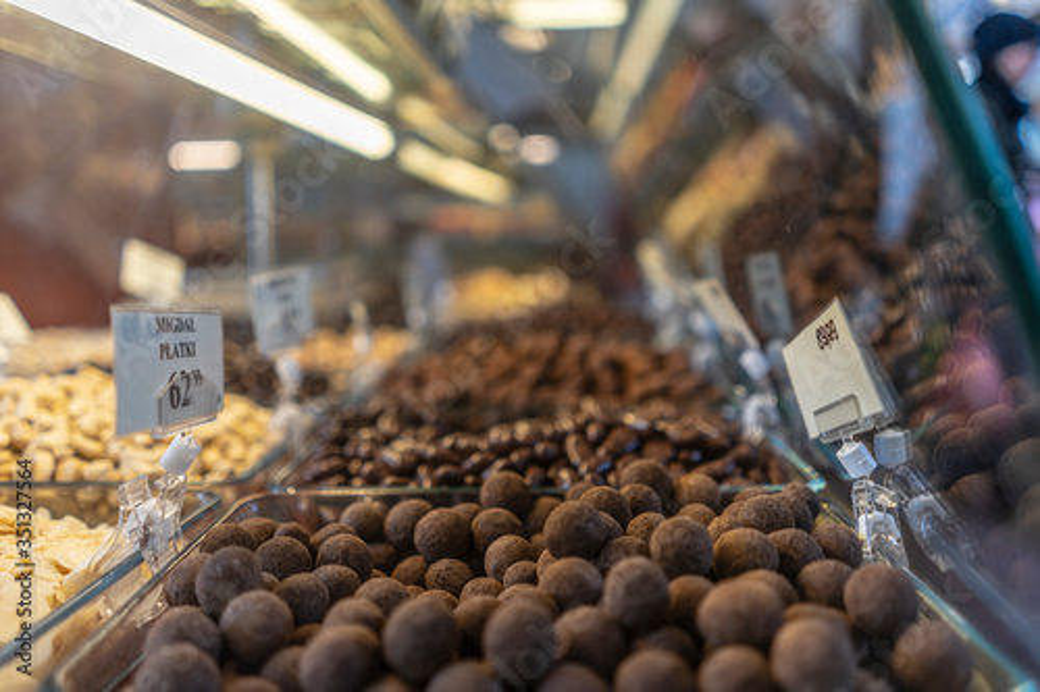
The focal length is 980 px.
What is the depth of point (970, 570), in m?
0.35
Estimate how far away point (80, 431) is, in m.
0.51
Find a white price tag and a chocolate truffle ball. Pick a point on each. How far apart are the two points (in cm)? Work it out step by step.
White price tag: pixel (835, 379), depth ≈ 39.5 cm
Chocolate truffle ball: pixel (419, 641), depth ≈ 29.7 cm
Gap across the image ≈ 17.6 cm
Depth gap = 39.5 - 29.7 = 9.8 cm
Total distance = √(gap across the image² + depth gap²) = √(17.6² + 9.8²) = 20.1 cm
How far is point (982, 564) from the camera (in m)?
0.35
